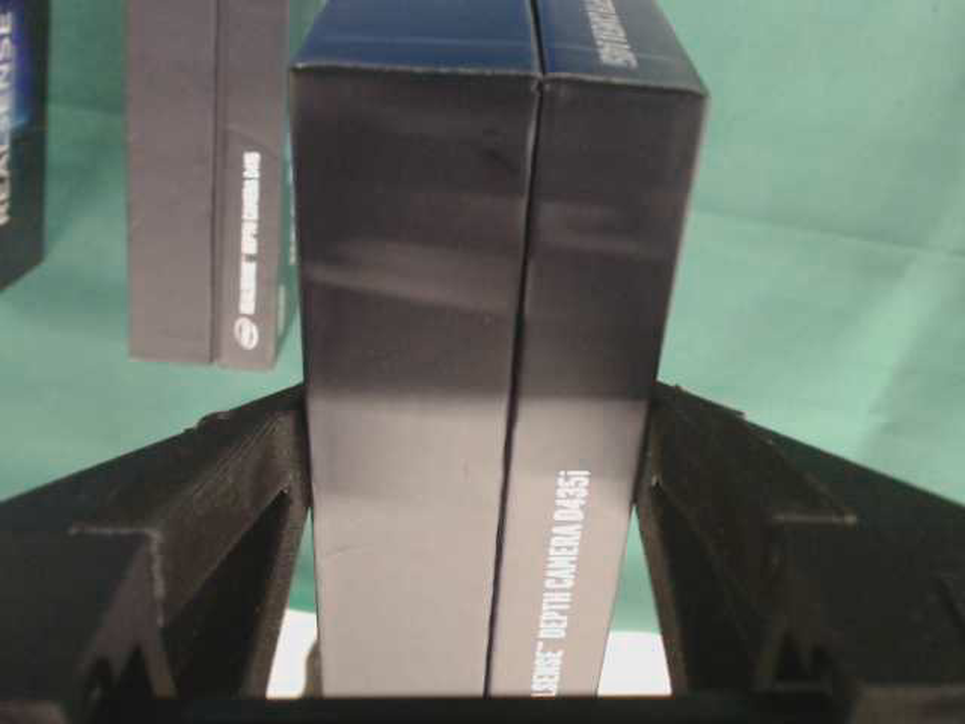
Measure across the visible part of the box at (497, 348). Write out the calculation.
True size ≈ 4.7 cm
Edges: (303, 348), (661, 348)
Size in the image = 661 − 303 = 358 px
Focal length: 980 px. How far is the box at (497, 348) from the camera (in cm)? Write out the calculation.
Depth = focal length × true size ÷ size in the image = 980 × 4.7 ÷ 358 = 12.9 cm
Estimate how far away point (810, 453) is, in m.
0.114
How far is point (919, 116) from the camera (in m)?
0.426
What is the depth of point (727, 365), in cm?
46.8
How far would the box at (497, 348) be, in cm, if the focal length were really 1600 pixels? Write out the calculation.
Depth = focal length × true size ÷ size in the image = 1600 × 4.7 ÷ 358 = 21.0 cm
